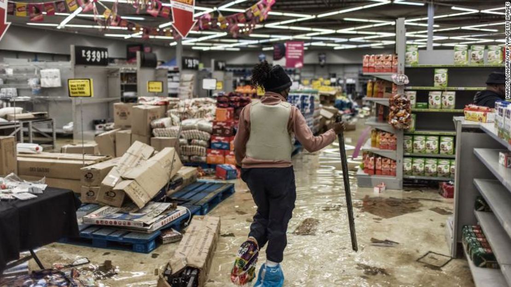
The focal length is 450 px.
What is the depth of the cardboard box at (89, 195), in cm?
503.1
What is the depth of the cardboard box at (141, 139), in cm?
779.5
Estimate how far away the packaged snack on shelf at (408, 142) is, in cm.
654.7
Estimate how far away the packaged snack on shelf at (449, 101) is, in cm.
628.5
